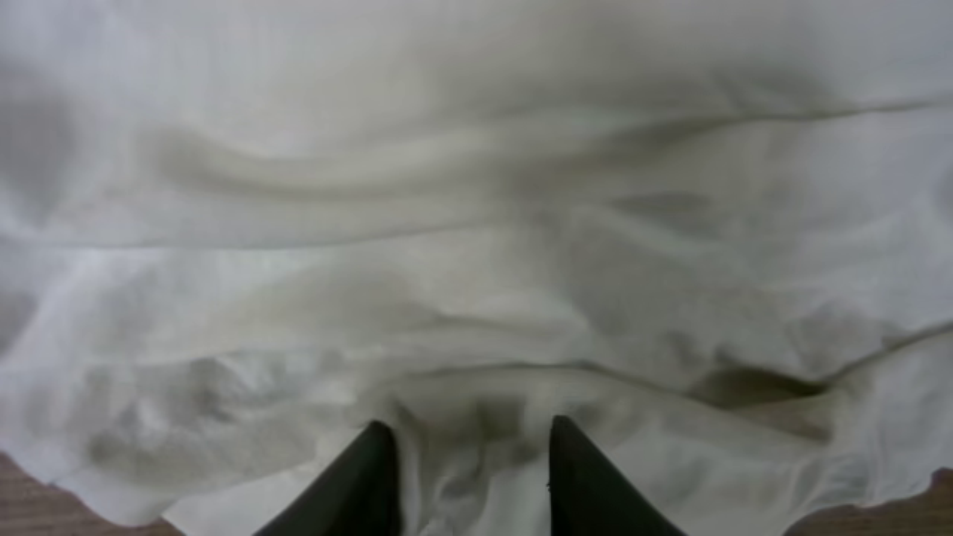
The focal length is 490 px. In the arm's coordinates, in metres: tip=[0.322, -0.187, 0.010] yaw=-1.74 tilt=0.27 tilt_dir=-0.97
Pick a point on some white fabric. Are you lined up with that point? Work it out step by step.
White fabric: at (454, 218)
Where the gripper would land: (461, 405)
Error right in the picture: about -0.001 m
Error up in the picture: about 0.041 m
Picture right, in the arm's axes = (cos(yaw), sin(yaw)) = (cos(-1.74), sin(-1.74)) = (-0.168, -0.986)
Picture up, in the arm's axes = (-sin(yaw), cos(yaw)) = (0.986, -0.168)
Move = error right * picture right + error up * picture up = -0.001 * (-0.168, -0.986) + 0.041 * (0.986, -0.168) = (0.041, -0.006) m
Target = tip + move = (0.322, -0.187) + (0.041, -0.006) = (0.363, -0.193) m
Distance to move = sqrt(0.041^2 + (-0.006)^2) = 0.041 m
Lined up (within 0.02 m)? 0.041 >= 0.02, so no
